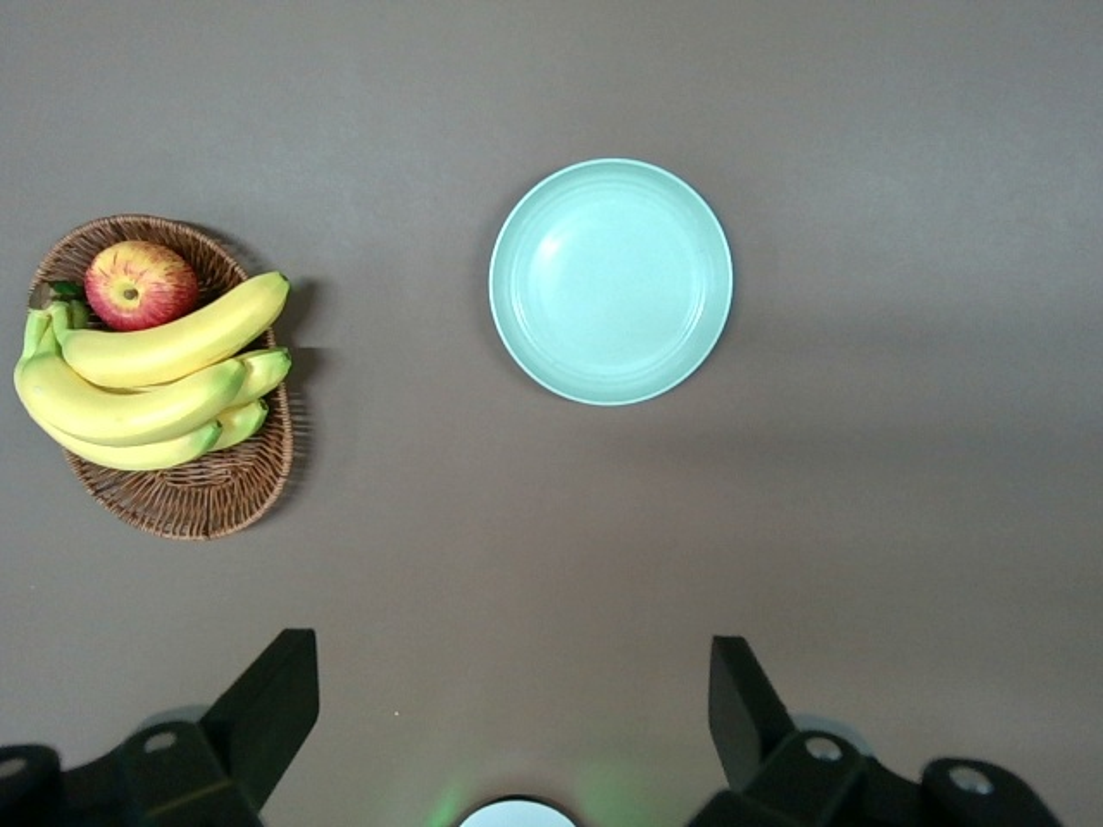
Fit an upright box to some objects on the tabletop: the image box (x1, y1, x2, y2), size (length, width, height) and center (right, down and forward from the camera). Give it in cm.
turquoise plate: [489, 159, 734, 405]; [19.3, 19.3, 2.0]; [4.9, -10.7, 55.9] cm

